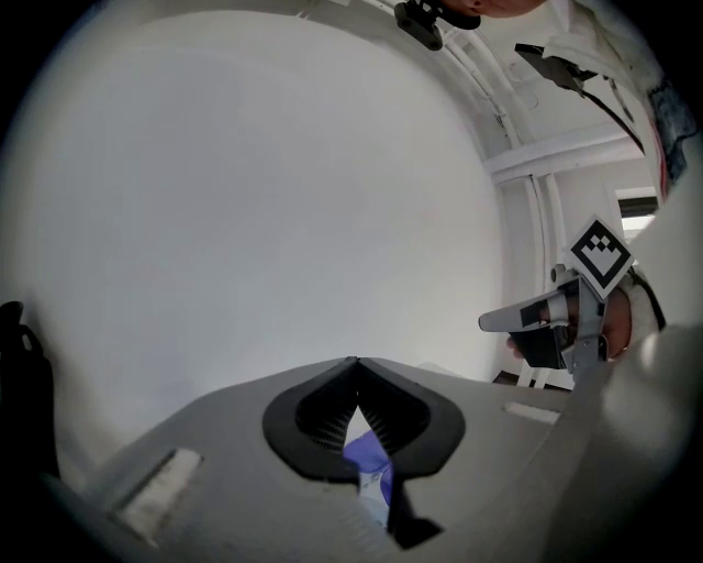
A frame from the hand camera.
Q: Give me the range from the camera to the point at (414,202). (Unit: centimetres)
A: Roughly 55.2 centimetres.
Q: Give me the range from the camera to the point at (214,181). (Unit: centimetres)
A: Roughly 27.0 centimetres.
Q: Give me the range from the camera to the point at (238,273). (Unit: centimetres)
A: Roughly 30.5 centimetres.
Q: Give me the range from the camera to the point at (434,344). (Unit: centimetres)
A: Roughly 61.2 centimetres.
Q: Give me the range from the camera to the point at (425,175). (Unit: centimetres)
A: Roughly 59.4 centimetres.
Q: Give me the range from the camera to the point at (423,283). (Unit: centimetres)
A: Roughly 56.7 centimetres.
